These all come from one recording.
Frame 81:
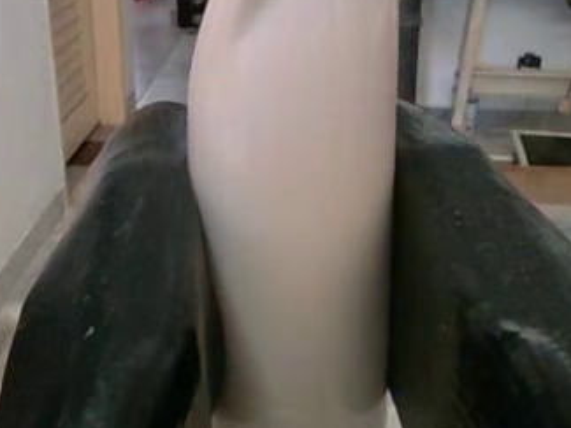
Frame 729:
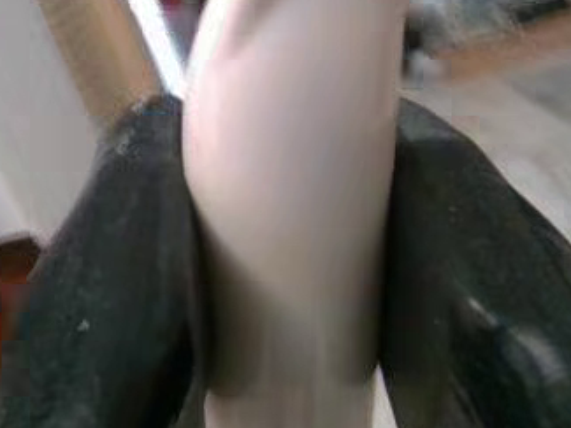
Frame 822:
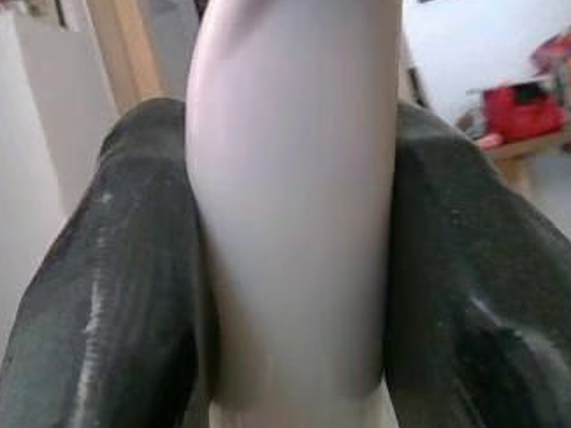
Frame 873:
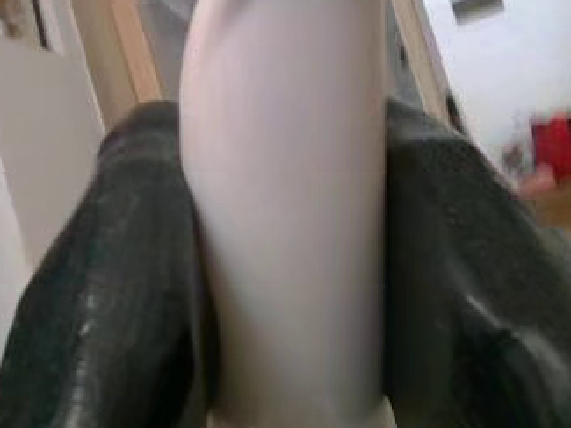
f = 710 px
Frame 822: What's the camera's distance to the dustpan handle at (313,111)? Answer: ~6.4 centimetres
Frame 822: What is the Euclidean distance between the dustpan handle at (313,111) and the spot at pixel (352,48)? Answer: ~0.7 centimetres
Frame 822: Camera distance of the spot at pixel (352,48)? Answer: ~6.3 centimetres
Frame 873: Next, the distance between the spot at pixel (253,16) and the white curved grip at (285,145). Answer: ~1.2 centimetres
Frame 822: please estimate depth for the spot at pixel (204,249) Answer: ~7.0 centimetres
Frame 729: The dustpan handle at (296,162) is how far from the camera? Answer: ~6.5 centimetres
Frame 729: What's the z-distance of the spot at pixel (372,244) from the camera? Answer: ~7.2 centimetres
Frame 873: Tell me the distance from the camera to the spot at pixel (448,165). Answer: ~7.0 centimetres
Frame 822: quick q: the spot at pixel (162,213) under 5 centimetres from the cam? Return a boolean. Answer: false
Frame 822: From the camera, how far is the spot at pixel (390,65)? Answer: ~6.7 centimetres
